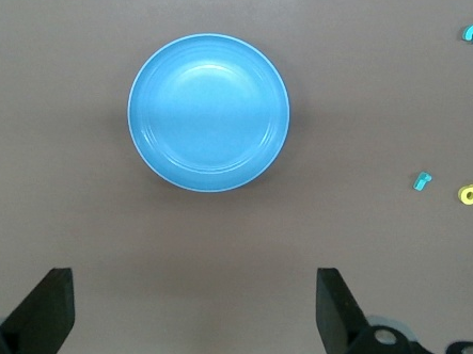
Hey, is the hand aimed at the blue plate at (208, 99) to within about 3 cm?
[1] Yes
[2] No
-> [2]
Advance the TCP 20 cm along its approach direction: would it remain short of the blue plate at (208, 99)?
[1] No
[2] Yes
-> [2]
